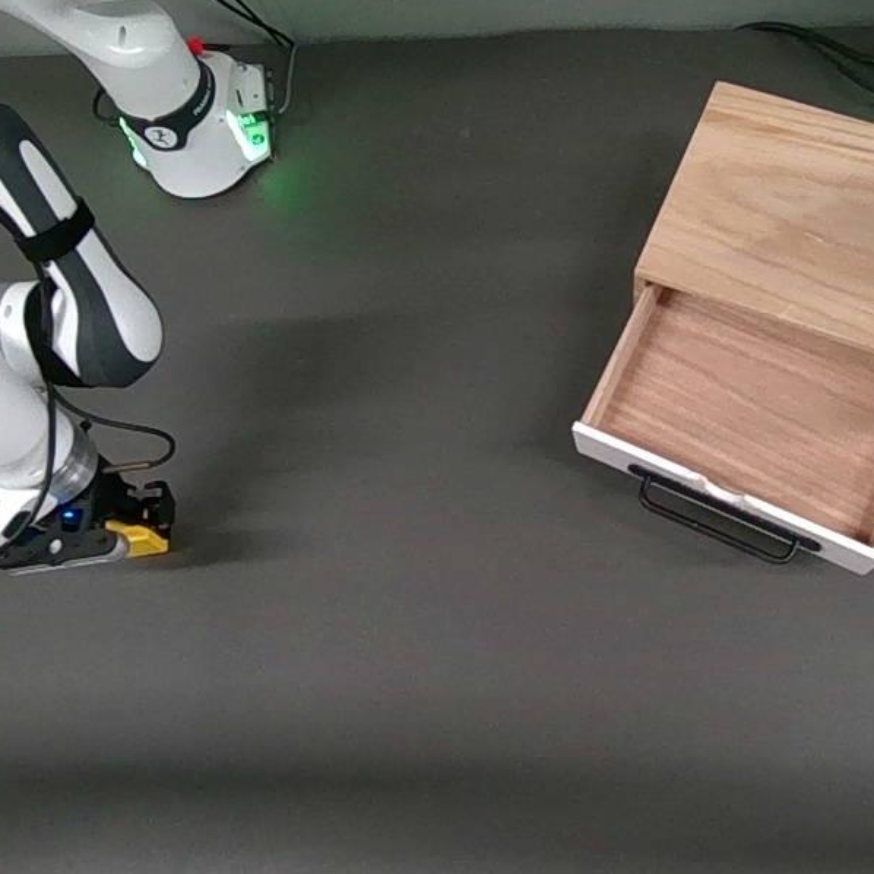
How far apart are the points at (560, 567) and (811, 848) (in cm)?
38.8
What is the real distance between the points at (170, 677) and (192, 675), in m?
0.024
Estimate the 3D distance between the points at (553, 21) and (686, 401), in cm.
65.0
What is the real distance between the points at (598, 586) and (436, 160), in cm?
61.2
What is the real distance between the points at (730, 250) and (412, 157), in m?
0.518
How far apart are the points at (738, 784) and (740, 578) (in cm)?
21.8
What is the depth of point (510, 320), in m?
1.186
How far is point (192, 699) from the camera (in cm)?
103.0
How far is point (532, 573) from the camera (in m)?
1.071
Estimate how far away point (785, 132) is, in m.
1.007
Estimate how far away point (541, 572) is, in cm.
107.2
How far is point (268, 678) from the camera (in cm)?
103.8
